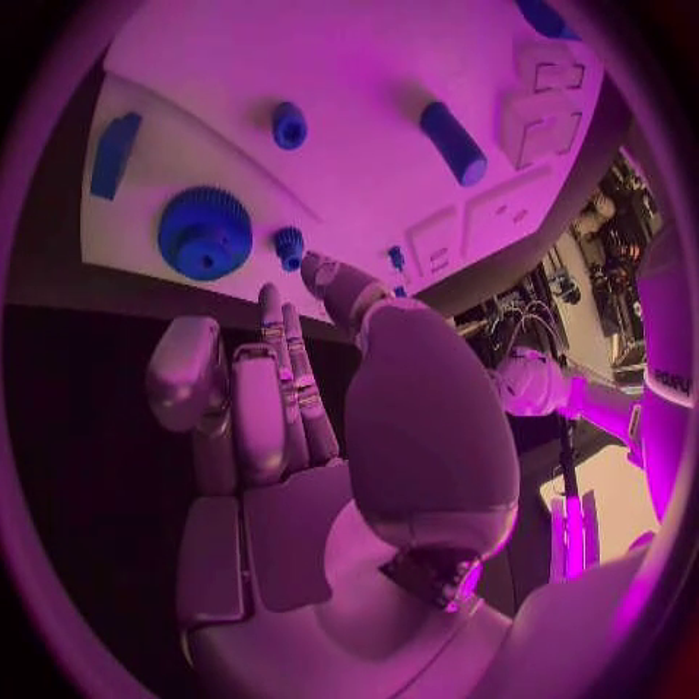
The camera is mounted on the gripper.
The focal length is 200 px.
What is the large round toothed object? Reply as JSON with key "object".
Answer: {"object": "gear"}
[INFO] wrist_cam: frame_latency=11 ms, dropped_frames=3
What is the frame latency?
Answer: 11 ms
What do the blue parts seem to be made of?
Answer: Plastic
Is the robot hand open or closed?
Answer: Partly open
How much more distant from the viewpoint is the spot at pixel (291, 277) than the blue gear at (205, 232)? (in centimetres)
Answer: The spot at pixel (291, 277) is 10.1 centimeters farther back.
